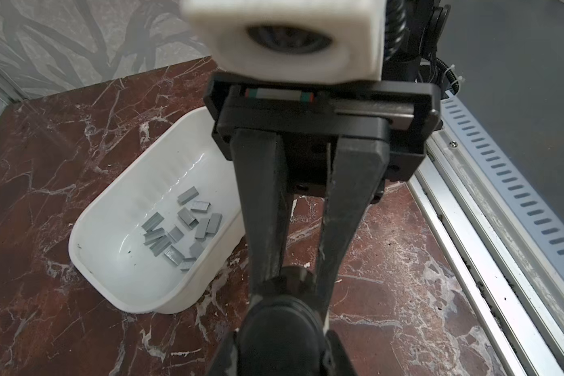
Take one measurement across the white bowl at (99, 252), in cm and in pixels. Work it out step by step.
Actual span ≈ 16.8 cm
Edges: (123, 170), (220, 269)
Span in the image = √((220 − 123)² + (269 − 170)²) = 139 px
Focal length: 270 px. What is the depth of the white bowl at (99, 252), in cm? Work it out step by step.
Depth = focal length × actual span ÷ span in the image = 270 × 16.8 ÷ 139 = 32.6 cm
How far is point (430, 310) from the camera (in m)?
0.269
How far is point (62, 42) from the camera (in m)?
0.585
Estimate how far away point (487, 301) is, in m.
0.272
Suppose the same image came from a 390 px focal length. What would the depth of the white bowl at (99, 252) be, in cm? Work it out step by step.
Depth = focal length × actual span ÷ span in the image = 390 × 16.8 ÷ 139 = 47.1 cm
